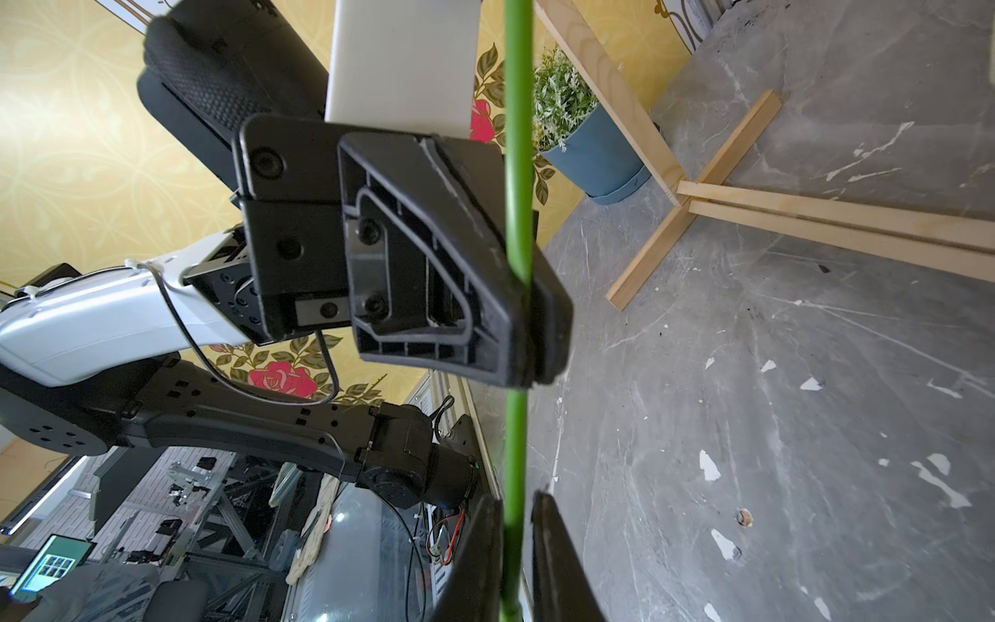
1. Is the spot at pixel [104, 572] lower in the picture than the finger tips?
Yes.
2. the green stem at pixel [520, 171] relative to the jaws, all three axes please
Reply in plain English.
In the tool frame, the green stem at pixel [520, 171] is offset from the fingertips by 2 millimetres right, 80 millimetres up and 12 millimetres forward.
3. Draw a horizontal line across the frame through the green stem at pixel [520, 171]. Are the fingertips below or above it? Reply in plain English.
In the frame, the fingertips are below the green stem at pixel [520, 171].
